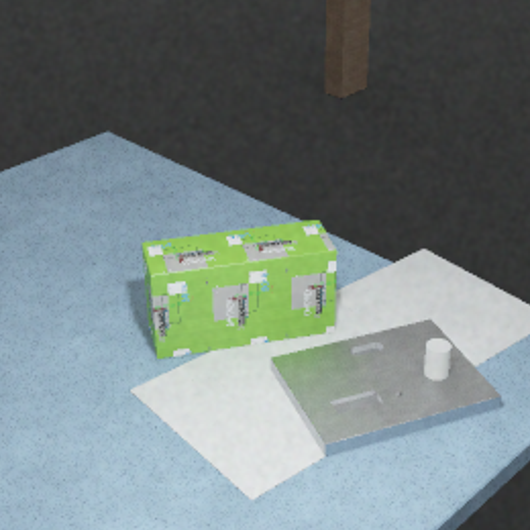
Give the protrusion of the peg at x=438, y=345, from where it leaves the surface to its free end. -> About 3.5 centimeters.
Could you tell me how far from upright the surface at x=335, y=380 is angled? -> About 90 degrees.
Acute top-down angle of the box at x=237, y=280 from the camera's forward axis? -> About 77 degrees.
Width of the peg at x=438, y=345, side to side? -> About 2.5 centimeters.
